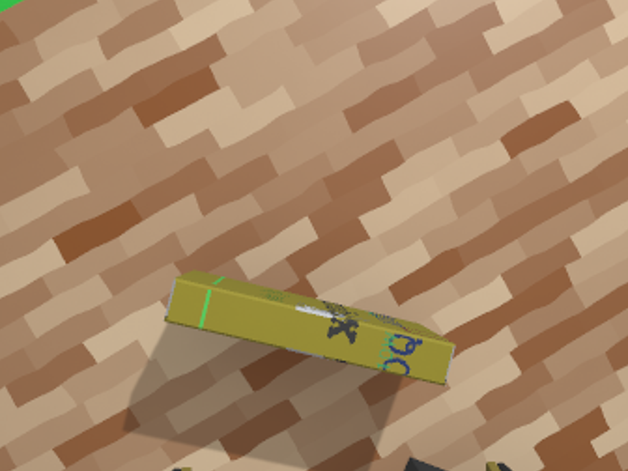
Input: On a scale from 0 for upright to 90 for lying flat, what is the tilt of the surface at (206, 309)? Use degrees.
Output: 90°
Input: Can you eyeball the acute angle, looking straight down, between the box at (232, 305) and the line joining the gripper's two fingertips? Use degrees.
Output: 14°
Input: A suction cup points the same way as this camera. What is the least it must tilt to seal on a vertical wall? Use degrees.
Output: 86°
